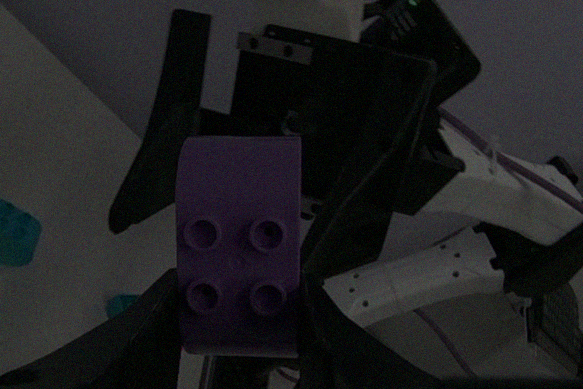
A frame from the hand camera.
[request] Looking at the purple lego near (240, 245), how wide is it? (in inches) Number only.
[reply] 1.2
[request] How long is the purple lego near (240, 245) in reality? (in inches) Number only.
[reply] 2.3
